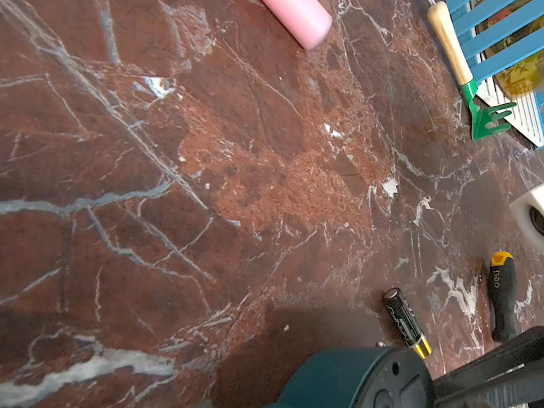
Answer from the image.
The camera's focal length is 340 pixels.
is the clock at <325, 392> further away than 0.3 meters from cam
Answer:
no
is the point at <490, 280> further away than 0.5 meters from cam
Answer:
no
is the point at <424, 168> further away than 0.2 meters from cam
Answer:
yes
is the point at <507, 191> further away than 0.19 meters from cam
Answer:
yes
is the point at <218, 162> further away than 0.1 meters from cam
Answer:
yes
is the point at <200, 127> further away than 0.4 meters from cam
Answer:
no
